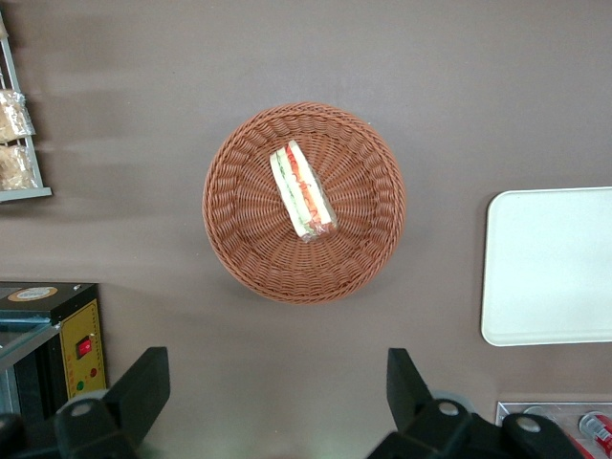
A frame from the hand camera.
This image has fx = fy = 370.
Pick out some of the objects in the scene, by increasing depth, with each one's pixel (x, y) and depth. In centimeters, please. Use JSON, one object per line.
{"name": "packaged bread", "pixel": [312, 216], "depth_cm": 46.8}
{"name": "black and yellow machine", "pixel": [52, 353], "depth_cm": 50.3}
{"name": "packaged bread", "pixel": [15, 166], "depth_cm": 54.8}
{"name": "brown wicker basket", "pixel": [250, 230], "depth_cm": 58.7}
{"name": "white tray", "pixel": [548, 260], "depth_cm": 60.5}

